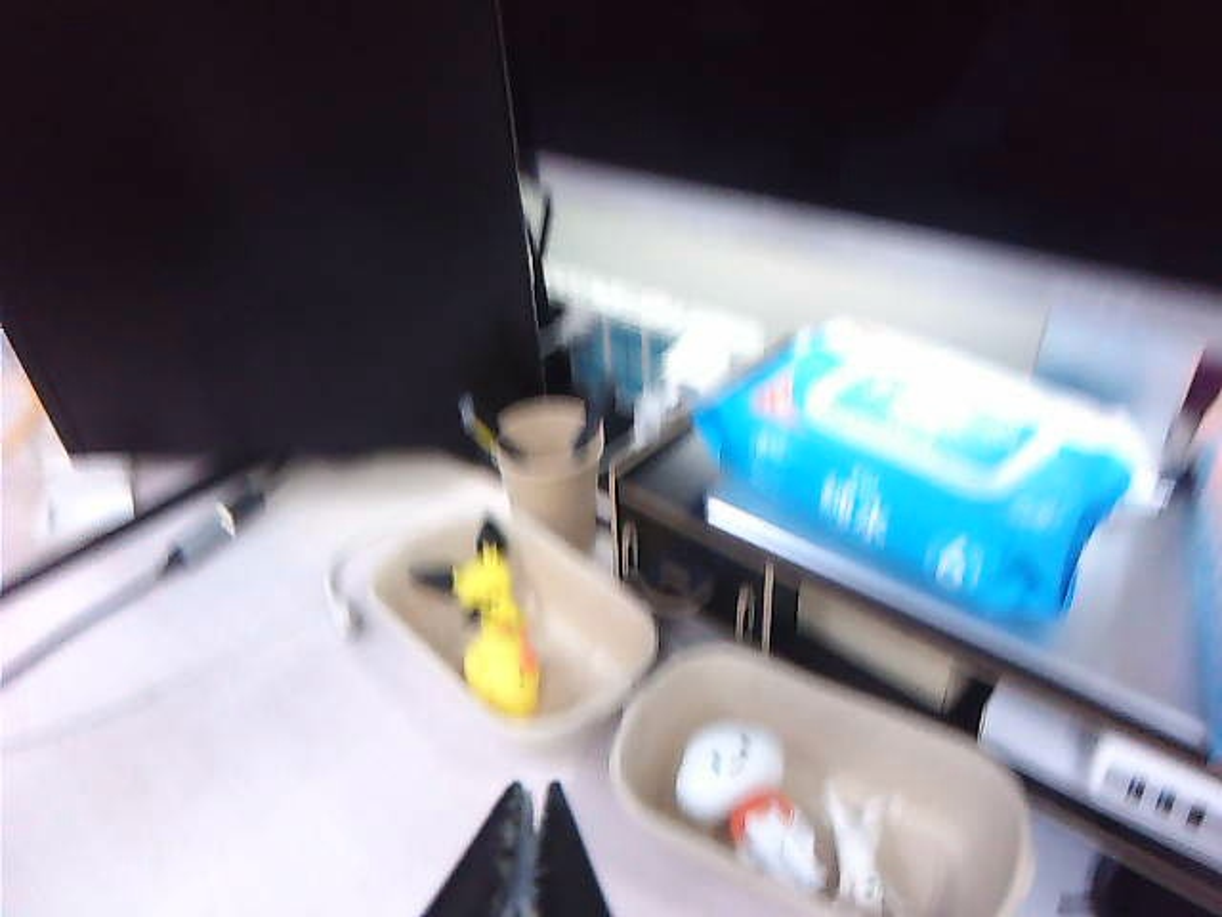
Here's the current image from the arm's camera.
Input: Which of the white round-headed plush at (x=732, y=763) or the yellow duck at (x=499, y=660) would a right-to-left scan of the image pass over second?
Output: the yellow duck
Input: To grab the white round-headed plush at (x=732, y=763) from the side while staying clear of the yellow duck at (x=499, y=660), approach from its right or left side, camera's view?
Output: right
